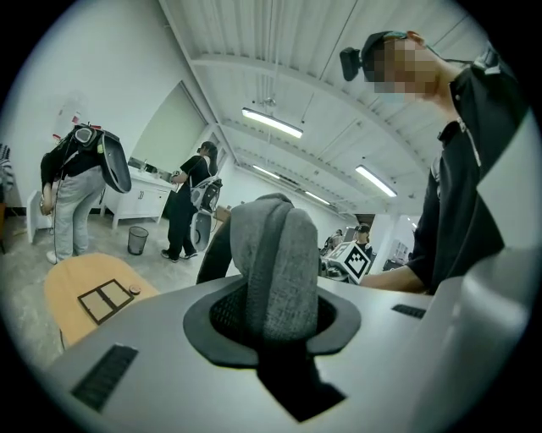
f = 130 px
In camera coordinates, the spot at pixel (234, 133) has a depth of three hundred nineteen centimetres.
Looking at the spot at pixel (320, 206) and the spot at pixel (185, 134), what sits nearer the lens is the spot at pixel (185, 134).
The distance from the camera to the spot at pixel (225, 208) is four hundred thirty-eight centimetres.
A string stretched from the spot at pixel (327, 194) to the spot at pixel (234, 133) would measure three hundred sixty-five centimetres.
Taking the spot at pixel (218, 109) as the reference, the spot at pixel (327, 194) is farther away by two hundred seven centimetres.
The z-distance from the camera to the spot at pixel (318, 102) is one hundred thirty-eight centimetres.
